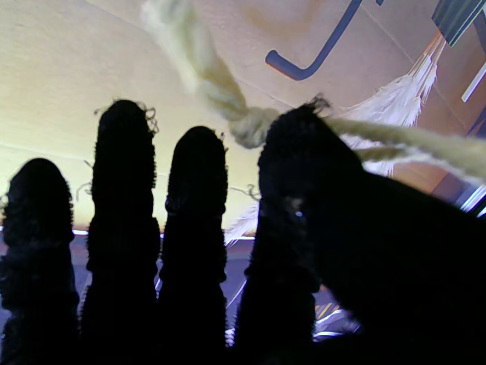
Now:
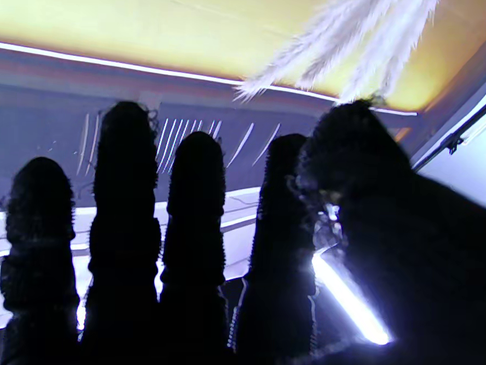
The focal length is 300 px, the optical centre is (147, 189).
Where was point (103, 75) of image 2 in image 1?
hidden
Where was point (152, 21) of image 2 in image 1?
hidden
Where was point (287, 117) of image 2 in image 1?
hidden
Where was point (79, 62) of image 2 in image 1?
hidden
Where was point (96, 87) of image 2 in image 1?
hidden
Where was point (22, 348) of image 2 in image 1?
on the gripper
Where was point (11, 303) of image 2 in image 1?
on the gripper
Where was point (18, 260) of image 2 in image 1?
on the gripper
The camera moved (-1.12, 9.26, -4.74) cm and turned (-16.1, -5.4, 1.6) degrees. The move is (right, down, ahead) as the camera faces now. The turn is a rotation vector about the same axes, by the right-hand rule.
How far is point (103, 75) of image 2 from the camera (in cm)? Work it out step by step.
Match in image 1: hidden, so can't triangulate
Depth by eye ≈ 30.2 cm
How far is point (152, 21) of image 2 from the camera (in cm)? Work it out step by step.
Match in image 1: hidden, so can't triangulate
Depth by eye ≈ 28.4 cm
